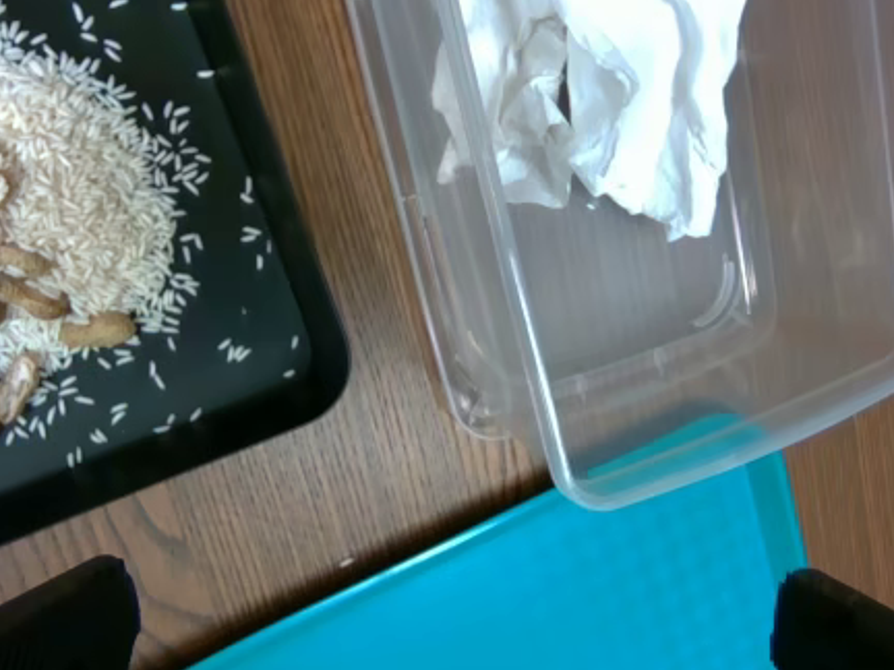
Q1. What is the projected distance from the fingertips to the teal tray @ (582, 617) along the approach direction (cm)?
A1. 18.8 cm

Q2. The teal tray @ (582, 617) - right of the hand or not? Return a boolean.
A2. True

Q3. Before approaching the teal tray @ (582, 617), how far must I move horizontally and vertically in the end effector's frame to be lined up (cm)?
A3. 6.6 cm to the right, then 20.7 cm down

